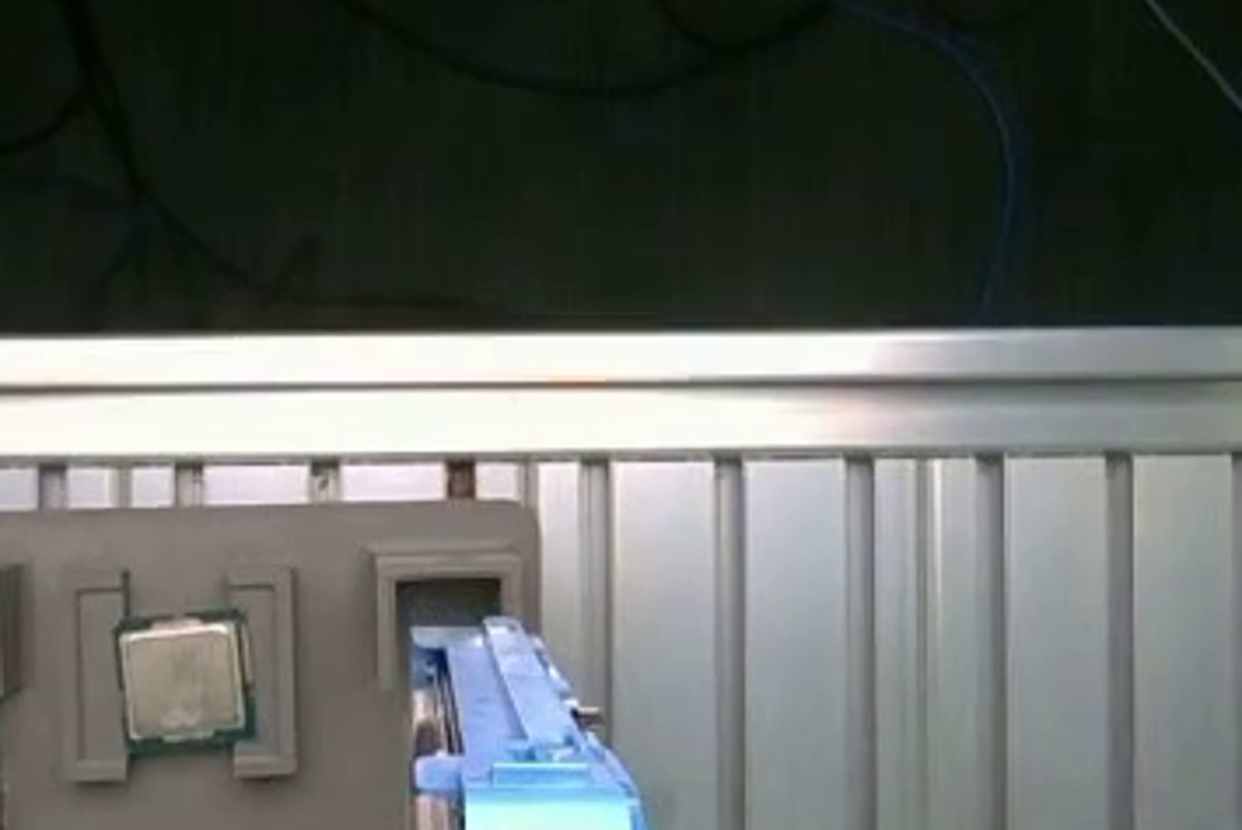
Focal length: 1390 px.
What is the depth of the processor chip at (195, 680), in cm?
38.3
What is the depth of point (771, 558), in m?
0.412
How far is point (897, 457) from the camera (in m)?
0.414
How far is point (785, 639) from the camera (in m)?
0.412
